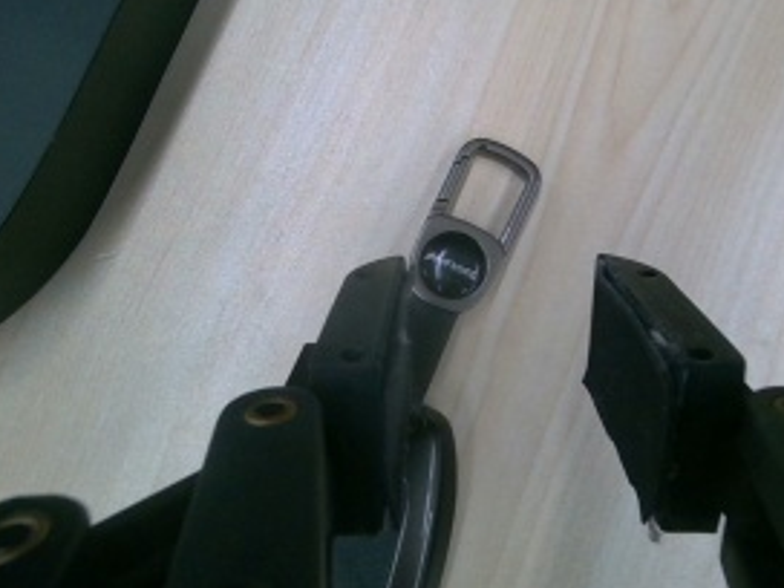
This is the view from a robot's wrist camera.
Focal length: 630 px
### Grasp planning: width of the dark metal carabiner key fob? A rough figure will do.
2 cm

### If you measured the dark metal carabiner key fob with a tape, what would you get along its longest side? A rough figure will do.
4 cm

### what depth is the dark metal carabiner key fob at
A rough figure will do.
15 cm

